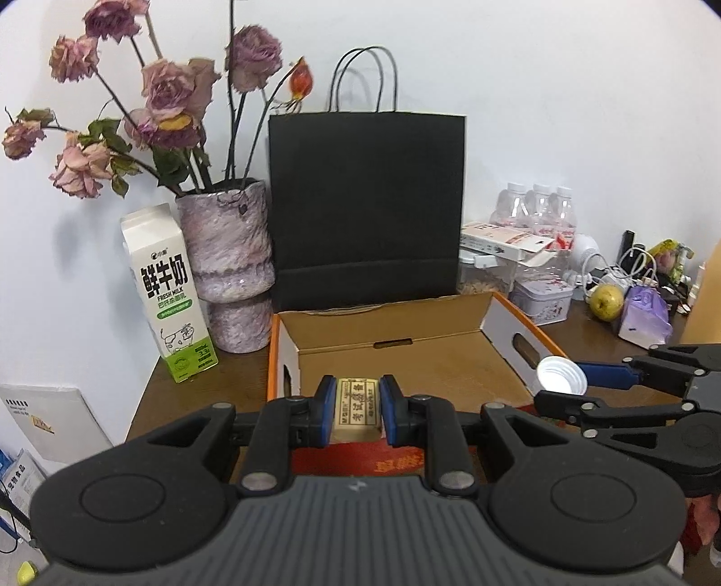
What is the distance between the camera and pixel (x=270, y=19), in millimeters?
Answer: 362 millimeters
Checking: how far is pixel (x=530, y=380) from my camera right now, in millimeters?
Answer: 388 millimeters
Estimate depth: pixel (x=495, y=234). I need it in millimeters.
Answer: 491 millimeters
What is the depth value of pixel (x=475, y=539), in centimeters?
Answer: 4 centimeters
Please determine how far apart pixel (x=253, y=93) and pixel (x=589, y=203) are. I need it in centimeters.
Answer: 70 centimeters
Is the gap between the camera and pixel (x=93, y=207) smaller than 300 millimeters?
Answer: no
